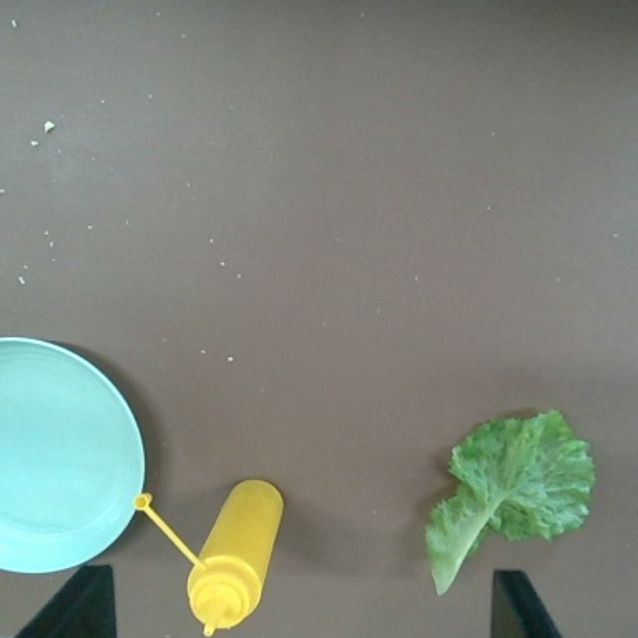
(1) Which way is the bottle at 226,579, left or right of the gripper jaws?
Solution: left
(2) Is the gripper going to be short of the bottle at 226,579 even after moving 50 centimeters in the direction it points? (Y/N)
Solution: N
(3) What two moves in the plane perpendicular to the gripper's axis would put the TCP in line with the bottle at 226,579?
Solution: left by 64 millimeters, then down by 107 millimeters
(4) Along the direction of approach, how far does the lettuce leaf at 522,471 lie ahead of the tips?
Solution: 349 millimeters
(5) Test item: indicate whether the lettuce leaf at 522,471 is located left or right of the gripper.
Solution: right
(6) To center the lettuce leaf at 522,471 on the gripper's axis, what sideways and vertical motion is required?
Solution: right by 153 millimeters, then down by 79 millimeters
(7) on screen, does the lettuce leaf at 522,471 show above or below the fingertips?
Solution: above
